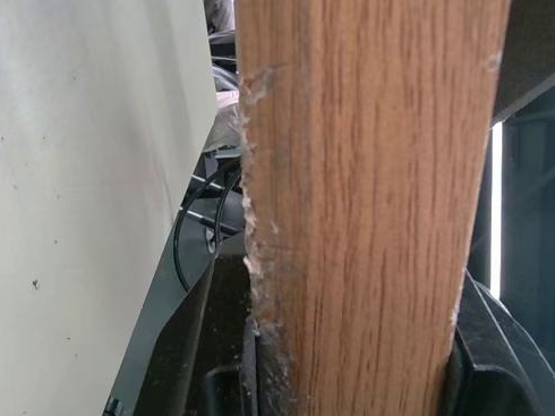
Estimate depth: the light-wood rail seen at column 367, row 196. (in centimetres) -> In this image, the depth of the light-wood rail seen at column 367, row 196 is roughly 5.3 cm.
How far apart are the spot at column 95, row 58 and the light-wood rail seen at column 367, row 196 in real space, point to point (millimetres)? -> The straight-line distance between the spot at column 95, row 58 and the light-wood rail seen at column 367, row 196 is 265 mm.
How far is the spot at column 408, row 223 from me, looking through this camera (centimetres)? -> Seen from the camera, the spot at column 408, row 223 lies at a depth of 5.4 cm.
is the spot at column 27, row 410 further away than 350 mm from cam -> nope
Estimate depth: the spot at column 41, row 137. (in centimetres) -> The spot at column 41, row 137 lies at roughly 21.2 cm from the camera.
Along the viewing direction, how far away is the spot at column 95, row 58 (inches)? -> The estimated depth of the spot at column 95, row 58 from the camera is 10.7 in.
